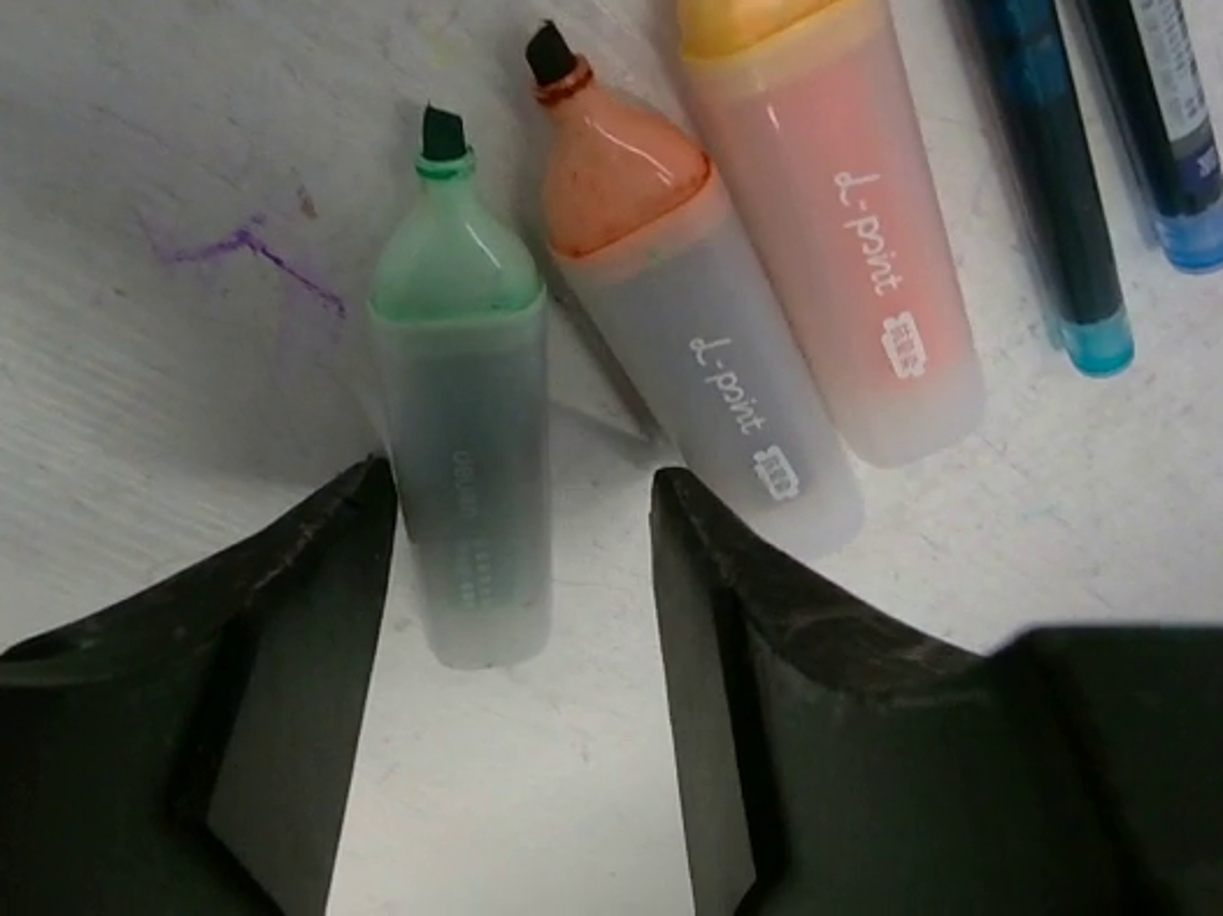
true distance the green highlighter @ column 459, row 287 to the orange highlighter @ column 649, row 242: 2.5 cm
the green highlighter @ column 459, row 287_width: 2.2 cm
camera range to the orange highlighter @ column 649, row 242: 11.4 cm
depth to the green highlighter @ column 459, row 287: 11.5 cm
